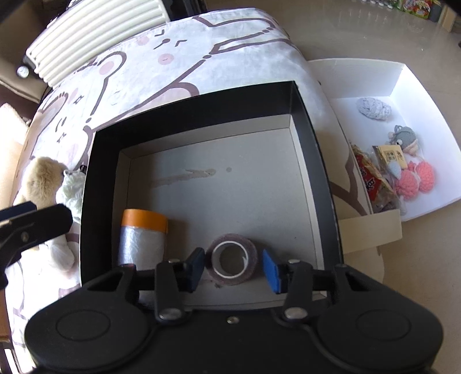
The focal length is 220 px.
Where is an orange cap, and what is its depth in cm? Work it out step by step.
Position in the image: (147, 220)
Edge pixels: (144, 228), (147, 210)
Span in pixels = √((147 − 144)² + (228 − 210)²) = 18 px
Physical span ≈ 1.6 cm
Depth = focal length × physical span ÷ span in pixels = 220 × 1.6 ÷ 18 = 19.6 cm
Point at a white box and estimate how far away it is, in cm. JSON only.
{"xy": [346, 79], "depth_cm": 35.9}
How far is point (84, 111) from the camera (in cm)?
31.2
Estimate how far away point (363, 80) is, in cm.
35.6
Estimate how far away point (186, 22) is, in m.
0.34
